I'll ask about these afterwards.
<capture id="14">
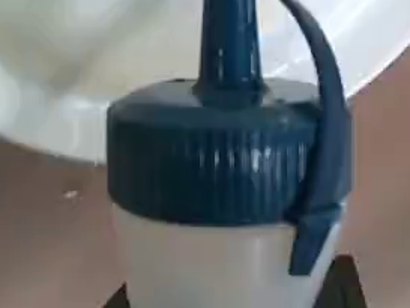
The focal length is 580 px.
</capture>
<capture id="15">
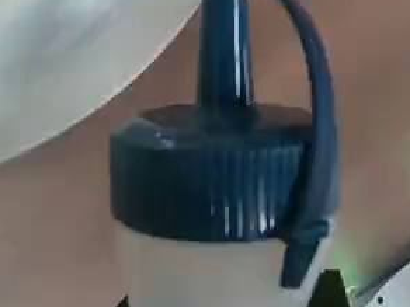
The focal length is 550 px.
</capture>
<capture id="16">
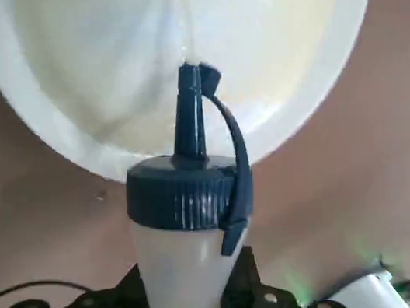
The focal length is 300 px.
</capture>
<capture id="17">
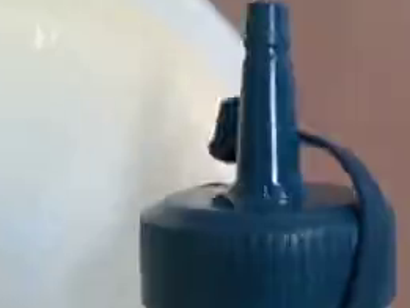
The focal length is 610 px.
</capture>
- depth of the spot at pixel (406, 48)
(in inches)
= 11.7
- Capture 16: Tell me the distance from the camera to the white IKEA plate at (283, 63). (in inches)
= 7.4
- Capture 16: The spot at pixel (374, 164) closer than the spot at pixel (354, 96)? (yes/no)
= No
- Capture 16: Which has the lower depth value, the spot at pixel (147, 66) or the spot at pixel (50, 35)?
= spot at pixel (50, 35)
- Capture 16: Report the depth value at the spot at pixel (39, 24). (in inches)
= 5.2
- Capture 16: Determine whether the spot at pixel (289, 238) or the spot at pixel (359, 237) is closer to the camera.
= spot at pixel (289, 238)
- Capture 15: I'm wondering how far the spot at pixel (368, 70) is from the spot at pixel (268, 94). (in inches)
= 2.3
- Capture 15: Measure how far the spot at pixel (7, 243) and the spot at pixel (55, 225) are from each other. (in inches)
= 0.8
